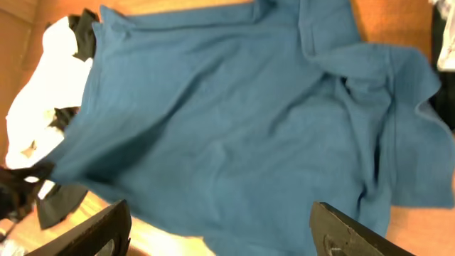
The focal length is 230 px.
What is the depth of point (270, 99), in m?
0.382
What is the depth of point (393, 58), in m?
0.271
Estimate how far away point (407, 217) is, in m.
0.288
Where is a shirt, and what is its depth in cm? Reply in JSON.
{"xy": [234, 121], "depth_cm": 40.5}
